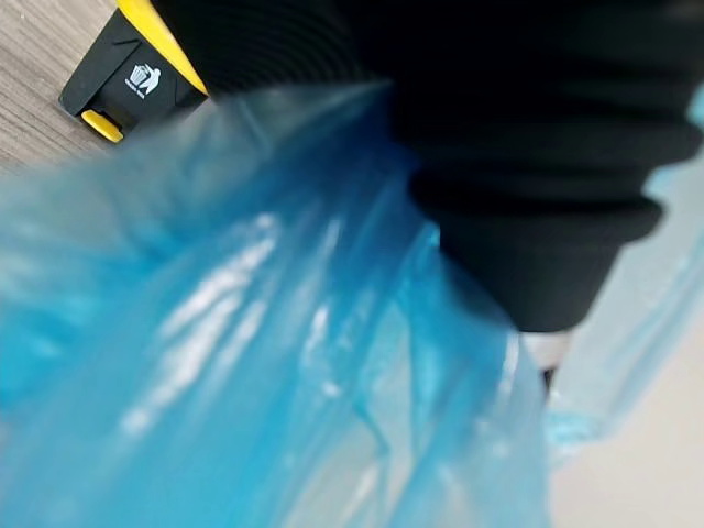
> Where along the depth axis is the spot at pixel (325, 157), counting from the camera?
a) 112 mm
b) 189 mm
a
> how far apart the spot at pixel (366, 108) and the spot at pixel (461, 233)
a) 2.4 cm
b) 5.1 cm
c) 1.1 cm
b
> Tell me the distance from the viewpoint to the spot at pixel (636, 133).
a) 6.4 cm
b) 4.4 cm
a
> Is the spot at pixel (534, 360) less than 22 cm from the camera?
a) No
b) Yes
b
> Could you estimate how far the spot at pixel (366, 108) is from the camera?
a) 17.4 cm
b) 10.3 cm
b
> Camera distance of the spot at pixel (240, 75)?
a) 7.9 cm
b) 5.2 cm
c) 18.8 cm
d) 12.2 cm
d
